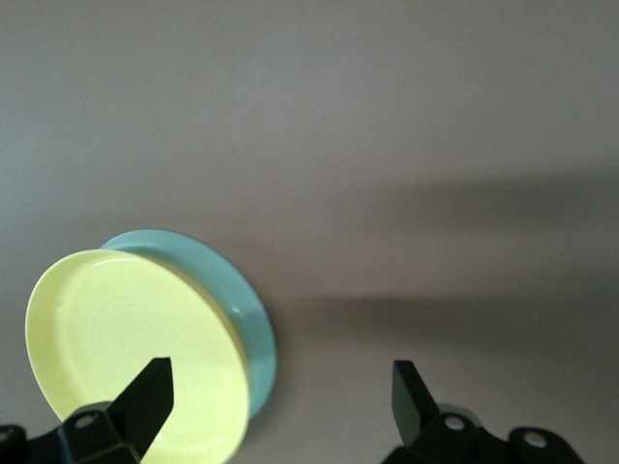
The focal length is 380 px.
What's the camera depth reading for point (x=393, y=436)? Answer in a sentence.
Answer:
Point (x=393, y=436) is at a depth of 26.9 centimetres.
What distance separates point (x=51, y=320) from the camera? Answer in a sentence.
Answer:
Relative to the camera, point (x=51, y=320) sits at a depth of 29.3 centimetres.
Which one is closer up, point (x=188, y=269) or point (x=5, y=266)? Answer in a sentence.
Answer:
Between point (x=188, y=269) and point (x=5, y=266), the lens is nearest to point (x=188, y=269).
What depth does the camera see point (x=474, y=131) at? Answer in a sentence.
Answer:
Point (x=474, y=131) appears at a camera distance of 21.0 centimetres.
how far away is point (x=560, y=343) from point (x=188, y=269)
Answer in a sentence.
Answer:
Between point (x=188, y=269) and point (x=560, y=343), the distance is 24.5 centimetres.
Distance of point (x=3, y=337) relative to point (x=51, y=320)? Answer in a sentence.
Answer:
Measured point to point, point (x=51, y=320) and point (x=3, y=337) are 10.6 centimetres apart.
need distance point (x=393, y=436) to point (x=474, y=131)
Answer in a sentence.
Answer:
As the crow flies, point (x=393, y=436) to point (x=474, y=131) is 21.5 centimetres.
